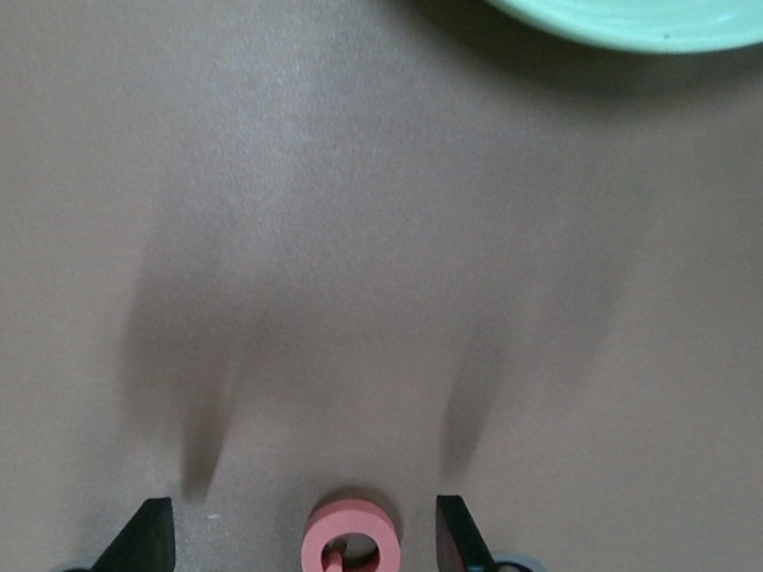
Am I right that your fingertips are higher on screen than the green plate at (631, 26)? no
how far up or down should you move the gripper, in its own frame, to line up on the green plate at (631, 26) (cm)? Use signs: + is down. -14.3
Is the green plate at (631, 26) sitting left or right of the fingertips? right
